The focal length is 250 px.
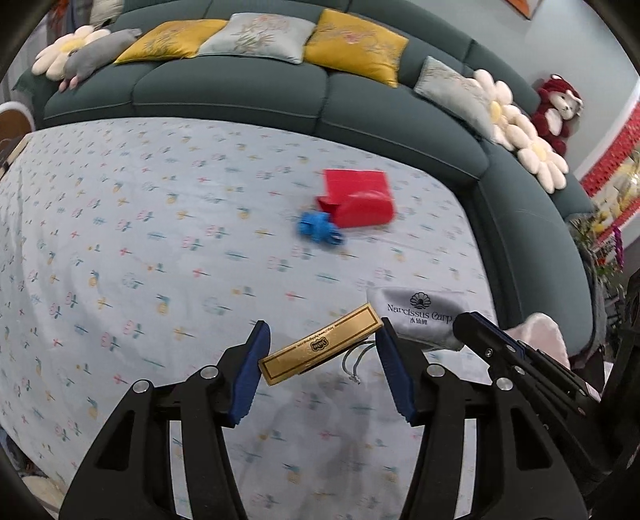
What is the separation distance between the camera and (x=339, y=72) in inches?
30.80

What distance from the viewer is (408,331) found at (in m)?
0.14

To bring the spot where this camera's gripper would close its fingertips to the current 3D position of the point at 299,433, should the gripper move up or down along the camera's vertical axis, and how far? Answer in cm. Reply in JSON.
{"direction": "down", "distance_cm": 11.3}

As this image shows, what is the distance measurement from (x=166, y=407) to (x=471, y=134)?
1.22 meters

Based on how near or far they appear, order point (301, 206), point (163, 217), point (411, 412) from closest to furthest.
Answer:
point (411, 412)
point (163, 217)
point (301, 206)

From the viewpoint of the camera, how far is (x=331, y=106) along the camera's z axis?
0.67m

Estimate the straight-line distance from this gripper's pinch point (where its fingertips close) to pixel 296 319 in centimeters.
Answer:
10.0

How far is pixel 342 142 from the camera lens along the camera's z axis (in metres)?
0.76

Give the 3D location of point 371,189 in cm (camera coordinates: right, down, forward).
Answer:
(6.2, -8.5, 28.6)

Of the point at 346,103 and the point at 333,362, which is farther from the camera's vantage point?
the point at 346,103

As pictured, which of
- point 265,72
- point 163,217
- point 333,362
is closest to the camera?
point 333,362

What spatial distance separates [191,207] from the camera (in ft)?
0.84

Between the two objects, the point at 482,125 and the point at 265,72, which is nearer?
the point at 265,72

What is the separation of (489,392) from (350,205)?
24.0 cm

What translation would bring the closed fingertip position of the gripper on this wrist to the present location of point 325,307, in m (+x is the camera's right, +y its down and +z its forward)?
(0.005, 0.012, 0.108)

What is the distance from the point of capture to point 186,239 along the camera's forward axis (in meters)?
0.23

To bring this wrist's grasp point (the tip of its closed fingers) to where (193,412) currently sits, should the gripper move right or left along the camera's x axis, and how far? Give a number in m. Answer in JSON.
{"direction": "left", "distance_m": 0.037}

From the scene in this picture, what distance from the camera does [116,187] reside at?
23.7cm

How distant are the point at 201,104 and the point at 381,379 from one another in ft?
2.79

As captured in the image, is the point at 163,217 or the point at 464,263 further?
the point at 464,263

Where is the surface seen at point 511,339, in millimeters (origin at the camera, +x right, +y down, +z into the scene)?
(118, 50, 113)

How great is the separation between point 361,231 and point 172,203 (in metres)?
0.24

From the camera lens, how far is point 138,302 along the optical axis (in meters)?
0.19

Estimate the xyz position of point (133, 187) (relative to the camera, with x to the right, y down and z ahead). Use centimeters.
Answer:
(-24.7, -9.6, 24.5)

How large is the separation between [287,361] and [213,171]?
28.5 cm

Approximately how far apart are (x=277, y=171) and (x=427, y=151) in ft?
2.20

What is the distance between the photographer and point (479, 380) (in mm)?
237
